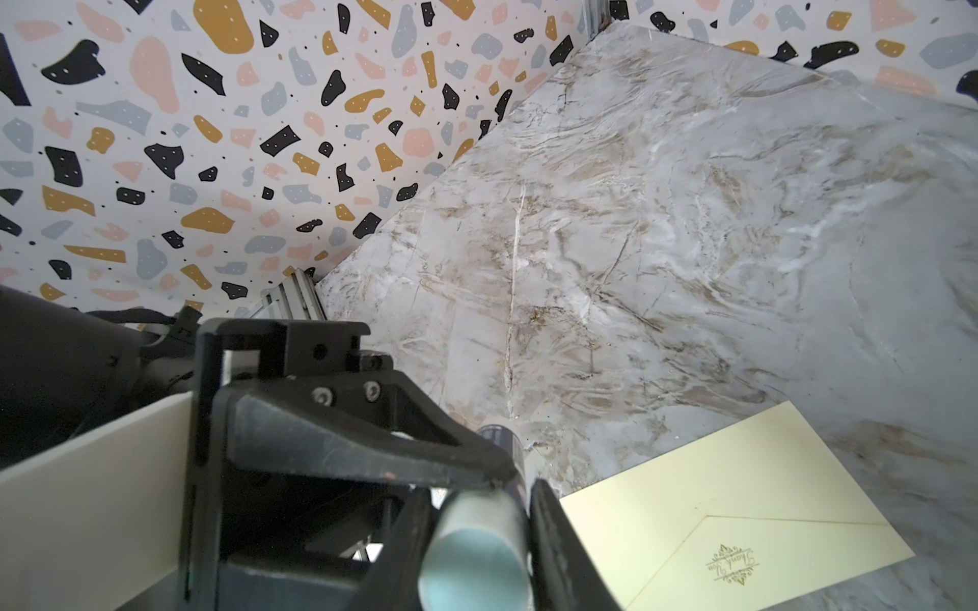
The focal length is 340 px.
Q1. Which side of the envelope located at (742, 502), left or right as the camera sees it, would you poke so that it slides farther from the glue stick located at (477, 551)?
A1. left

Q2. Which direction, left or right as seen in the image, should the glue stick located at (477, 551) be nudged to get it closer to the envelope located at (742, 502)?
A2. right

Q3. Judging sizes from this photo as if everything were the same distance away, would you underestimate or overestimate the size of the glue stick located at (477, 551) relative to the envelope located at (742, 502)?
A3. overestimate

